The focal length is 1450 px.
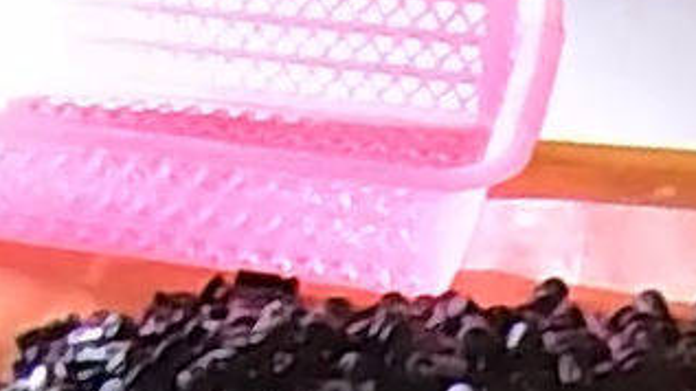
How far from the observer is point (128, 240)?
62.5 cm

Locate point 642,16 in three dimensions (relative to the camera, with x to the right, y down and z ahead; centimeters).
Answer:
(43.3, -26.3, 216.6)

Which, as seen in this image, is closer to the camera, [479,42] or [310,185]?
[310,185]

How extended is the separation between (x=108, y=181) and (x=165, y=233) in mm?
36

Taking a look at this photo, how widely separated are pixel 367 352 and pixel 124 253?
0.181 metres

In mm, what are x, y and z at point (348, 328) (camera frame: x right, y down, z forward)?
(0, 47, 507)

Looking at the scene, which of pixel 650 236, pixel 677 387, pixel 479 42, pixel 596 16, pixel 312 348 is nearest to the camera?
pixel 312 348

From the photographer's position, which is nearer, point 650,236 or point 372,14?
point 650,236

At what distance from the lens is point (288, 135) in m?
0.737

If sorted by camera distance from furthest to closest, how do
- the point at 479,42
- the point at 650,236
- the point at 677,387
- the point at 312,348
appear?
the point at 479,42 > the point at 650,236 > the point at 677,387 > the point at 312,348

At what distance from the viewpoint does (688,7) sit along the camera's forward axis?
2212 mm

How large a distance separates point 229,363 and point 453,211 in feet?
0.543

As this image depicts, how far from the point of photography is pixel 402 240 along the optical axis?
59.1cm

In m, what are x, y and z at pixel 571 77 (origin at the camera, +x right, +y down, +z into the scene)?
(0.322, -0.168, 2.106)

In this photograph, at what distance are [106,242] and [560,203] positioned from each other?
8.09 inches

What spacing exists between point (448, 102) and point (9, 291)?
24.9 centimetres

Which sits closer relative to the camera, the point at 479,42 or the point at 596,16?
the point at 479,42

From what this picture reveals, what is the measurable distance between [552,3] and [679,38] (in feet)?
5.172

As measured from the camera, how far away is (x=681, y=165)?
0.700m

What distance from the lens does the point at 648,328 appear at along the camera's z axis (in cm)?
56.8

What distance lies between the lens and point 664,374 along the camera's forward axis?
1.776ft

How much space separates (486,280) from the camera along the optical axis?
24.13 inches

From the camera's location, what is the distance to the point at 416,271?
1.962 feet
